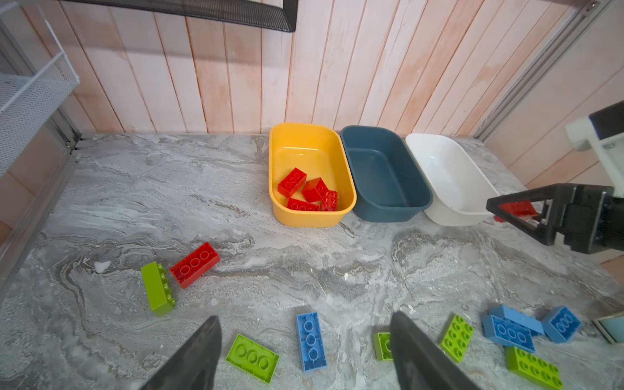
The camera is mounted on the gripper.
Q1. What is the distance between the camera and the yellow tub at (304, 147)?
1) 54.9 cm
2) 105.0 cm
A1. 1

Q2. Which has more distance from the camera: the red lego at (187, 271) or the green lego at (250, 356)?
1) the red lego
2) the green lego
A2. 1

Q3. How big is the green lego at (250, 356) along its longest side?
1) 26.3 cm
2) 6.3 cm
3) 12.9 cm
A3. 2

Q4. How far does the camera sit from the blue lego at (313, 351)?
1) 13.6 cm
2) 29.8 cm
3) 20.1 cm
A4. 2

